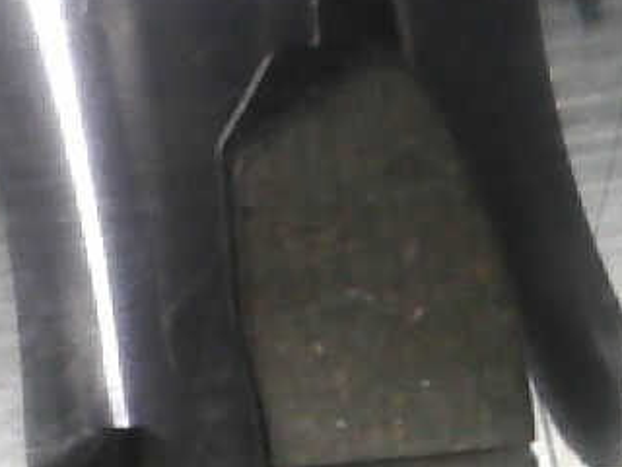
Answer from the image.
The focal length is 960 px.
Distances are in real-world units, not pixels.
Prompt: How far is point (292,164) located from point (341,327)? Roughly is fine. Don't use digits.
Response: two centimetres

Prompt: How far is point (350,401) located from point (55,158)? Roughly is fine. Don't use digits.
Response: five centimetres

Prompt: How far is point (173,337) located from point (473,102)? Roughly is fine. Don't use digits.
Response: six centimetres

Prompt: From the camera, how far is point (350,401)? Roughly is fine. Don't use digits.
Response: thirteen centimetres

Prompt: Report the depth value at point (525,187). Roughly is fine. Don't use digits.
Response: fourteen centimetres

